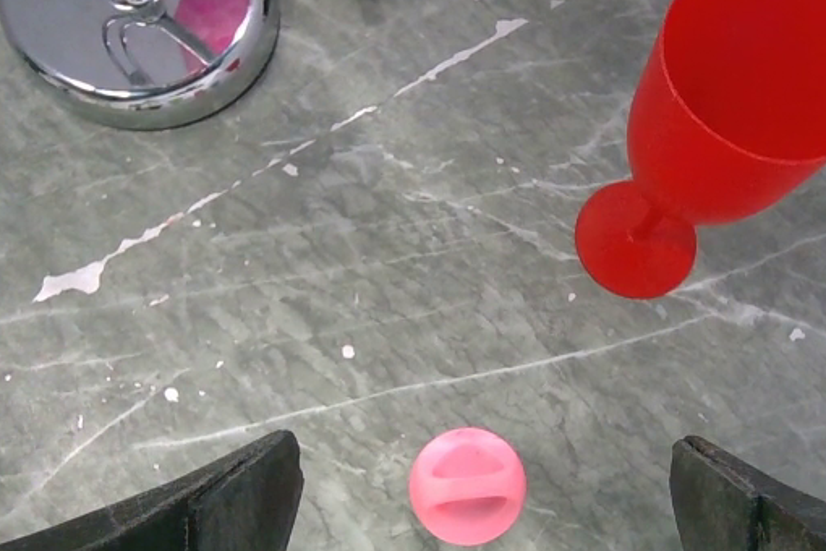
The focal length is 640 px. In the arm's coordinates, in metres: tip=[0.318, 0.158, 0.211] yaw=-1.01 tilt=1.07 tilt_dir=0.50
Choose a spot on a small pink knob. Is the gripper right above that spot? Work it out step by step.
Small pink knob: pixel (467, 488)
Where the gripper would land: (476, 457)
Error right in the image ≈ -0.003 m
Error up in the image ≈ -0.010 m
Image right, in the arm's axes = (cos(yaw), sin(yaw)) = (cos(-1.01), sin(-1.01)) = (0.532, -0.847)
Image up, in the arm's axes = (-sin(yaw), cos(yaw)) = (0.847, 0.532)
Move = error right × image right + error up × image up = -0.003 × (0.532, -0.847) + (-0.010) × (0.847, 0.532) = (-0.010, -0.003) m
Target = tip + move = (0.318, 0.158) + (-0.010, -0.003) = (0.308, 0.155) m
Length of the move = √((-0.010)² + (-0.003)²) = 0.010 m
Lined up (within 0.02 m)? 0.010 < 0.02, so yes
